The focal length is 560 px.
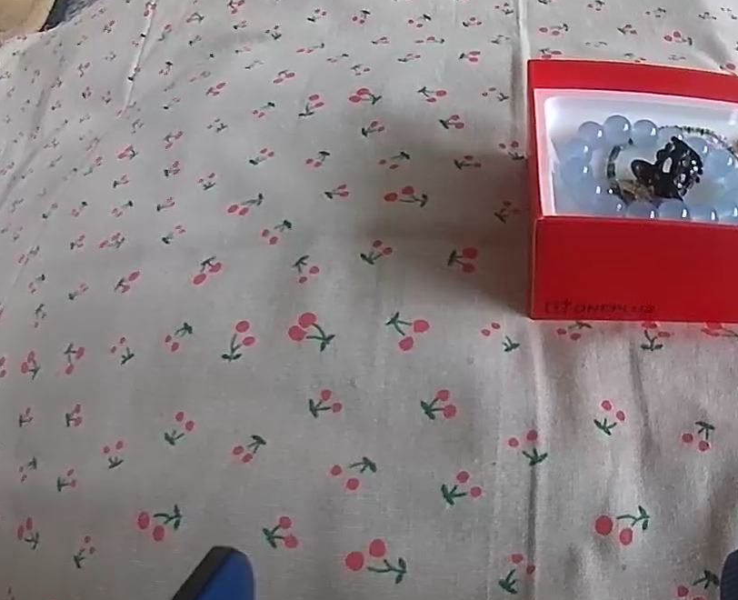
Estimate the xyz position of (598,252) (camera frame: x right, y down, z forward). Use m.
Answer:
(0.071, -0.017, 0.167)

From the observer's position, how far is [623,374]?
18.0 cm

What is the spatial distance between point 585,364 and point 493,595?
0.086m

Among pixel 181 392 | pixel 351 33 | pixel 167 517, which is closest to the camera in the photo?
pixel 167 517

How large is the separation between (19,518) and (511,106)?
301mm

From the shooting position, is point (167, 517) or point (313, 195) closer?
point (167, 517)

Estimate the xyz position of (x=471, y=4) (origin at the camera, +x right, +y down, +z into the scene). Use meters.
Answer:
(0.058, -0.204, 0.339)

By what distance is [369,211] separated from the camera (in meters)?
0.240

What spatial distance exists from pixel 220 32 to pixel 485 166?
25.9 cm

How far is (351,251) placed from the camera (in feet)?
0.751

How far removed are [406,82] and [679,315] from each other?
0.192 m

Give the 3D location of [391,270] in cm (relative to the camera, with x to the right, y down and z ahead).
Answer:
(0.9, -1.2, 22.0)

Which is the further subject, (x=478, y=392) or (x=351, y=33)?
(x=351, y=33)

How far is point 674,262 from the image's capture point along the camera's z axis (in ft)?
0.534

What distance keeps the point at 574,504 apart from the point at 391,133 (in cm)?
19.4

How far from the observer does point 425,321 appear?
0.664 ft

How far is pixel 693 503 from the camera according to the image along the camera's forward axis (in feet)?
0.480

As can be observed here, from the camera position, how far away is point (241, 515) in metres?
0.174

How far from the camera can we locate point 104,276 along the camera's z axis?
0.262m

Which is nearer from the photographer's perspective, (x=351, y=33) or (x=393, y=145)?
(x=393, y=145)

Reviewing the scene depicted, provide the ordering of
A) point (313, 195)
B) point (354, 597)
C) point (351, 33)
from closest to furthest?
point (354, 597) → point (313, 195) → point (351, 33)

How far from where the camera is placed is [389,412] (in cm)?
18.5

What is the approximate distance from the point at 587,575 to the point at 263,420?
0.120 meters
